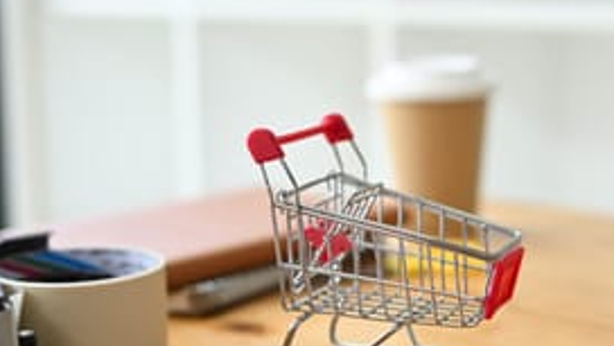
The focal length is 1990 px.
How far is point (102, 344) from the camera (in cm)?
92.5
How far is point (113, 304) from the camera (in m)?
0.930
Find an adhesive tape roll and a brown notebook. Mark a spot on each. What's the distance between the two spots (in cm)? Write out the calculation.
Adhesive tape roll: pixel (98, 319), depth ≈ 92.5 cm
Brown notebook: pixel (186, 234), depth ≈ 114.1 cm
Gap across the image ≈ 3.6 cm
Depth gap = 114.1 - 92.5 = 21.6 cm
Total distance = √(gap across the image² + depth gap²) = √(3.6² + 21.6²) = 21.9 cm
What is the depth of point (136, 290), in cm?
93.8
